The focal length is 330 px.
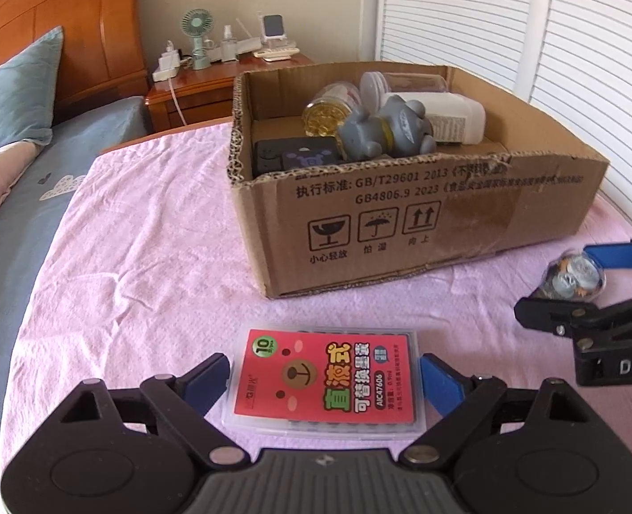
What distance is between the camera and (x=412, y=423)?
119mm

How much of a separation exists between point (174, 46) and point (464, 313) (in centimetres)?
117.5

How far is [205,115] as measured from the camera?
31.21 inches

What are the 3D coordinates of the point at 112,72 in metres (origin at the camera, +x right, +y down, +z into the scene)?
(-0.622, -0.575, 0.756)

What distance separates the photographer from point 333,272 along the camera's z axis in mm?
175

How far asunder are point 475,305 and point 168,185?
0.860ft

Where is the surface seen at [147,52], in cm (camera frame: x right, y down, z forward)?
(-56.9, -70.1, 85.7)

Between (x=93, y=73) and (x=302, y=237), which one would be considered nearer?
(x=302, y=237)

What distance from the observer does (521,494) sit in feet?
0.13

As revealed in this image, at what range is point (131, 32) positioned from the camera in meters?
0.70

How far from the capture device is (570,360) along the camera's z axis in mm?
144

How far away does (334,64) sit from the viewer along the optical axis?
0.32m

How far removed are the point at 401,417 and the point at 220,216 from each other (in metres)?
0.18

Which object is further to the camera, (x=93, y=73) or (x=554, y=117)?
(x=93, y=73)

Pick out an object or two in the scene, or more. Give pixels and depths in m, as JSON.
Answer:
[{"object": "wooden nightstand", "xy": [195, 87], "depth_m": 0.733}, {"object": "open cardboard box", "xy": [417, 229], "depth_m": 0.166}, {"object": "red label", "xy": [328, 381], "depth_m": 0.134}]

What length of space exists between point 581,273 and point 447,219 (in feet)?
0.35

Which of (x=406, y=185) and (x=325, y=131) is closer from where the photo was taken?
(x=406, y=185)

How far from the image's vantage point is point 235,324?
0.567ft
